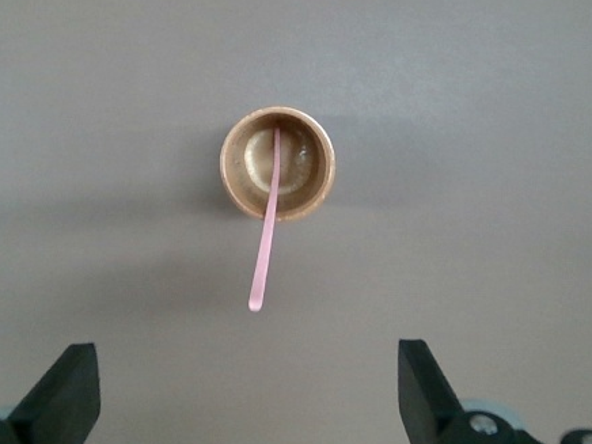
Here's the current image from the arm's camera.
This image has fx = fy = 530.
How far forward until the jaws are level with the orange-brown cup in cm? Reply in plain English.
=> Still 31.4 centimeters.
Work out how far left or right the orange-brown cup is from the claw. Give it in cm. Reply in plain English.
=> 3.7 centimeters right, roughly.
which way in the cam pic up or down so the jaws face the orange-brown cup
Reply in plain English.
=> Needs to go up.
